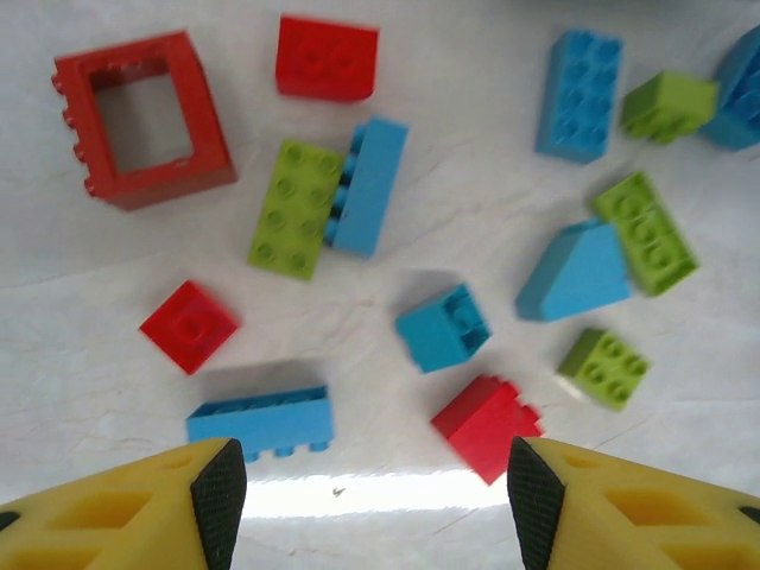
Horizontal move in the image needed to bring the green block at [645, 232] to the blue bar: left.
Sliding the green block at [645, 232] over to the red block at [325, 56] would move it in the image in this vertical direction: up.
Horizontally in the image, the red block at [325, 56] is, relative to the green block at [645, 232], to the left.
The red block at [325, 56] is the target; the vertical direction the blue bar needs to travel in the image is up.
